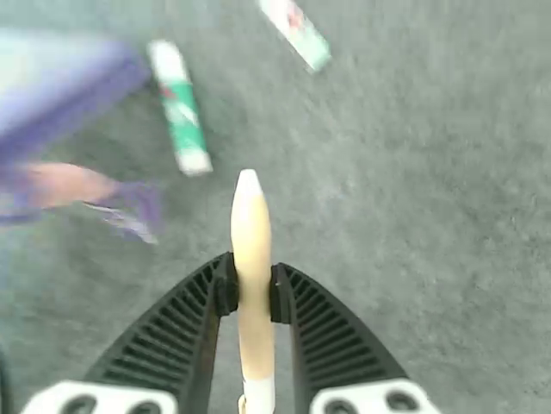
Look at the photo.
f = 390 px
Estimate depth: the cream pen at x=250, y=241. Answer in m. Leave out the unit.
0.12
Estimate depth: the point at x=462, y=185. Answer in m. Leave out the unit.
0.30
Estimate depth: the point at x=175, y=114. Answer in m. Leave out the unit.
0.28
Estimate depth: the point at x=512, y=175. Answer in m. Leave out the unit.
0.30
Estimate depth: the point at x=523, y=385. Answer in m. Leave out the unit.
0.30
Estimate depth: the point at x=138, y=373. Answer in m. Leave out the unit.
0.08
